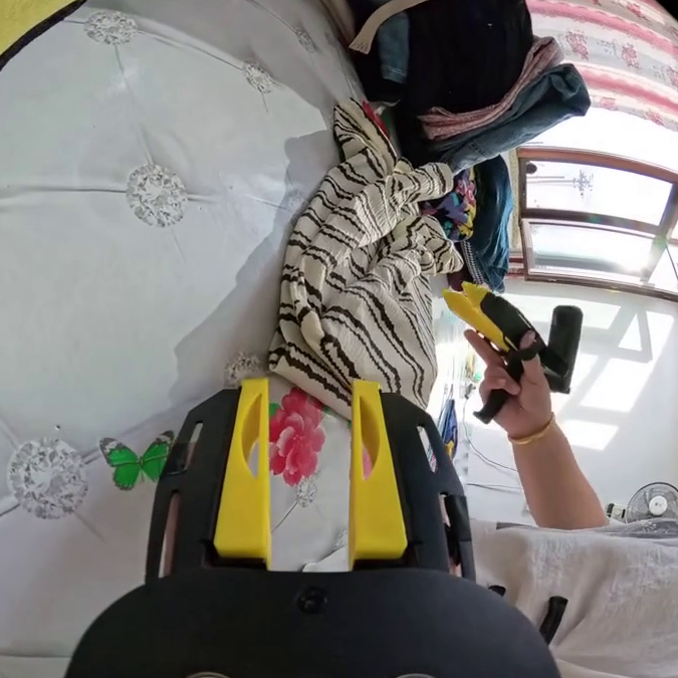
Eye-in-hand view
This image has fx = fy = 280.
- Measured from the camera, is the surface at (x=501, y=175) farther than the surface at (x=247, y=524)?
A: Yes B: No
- A
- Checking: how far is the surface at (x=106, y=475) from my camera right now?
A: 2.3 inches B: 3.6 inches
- B
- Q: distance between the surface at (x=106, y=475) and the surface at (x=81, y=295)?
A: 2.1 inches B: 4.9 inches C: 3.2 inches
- C
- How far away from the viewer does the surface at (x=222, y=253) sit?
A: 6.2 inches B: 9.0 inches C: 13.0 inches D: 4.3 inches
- A
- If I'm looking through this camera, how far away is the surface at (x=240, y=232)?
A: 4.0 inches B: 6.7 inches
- B
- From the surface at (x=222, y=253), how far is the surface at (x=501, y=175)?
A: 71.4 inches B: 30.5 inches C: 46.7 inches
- B
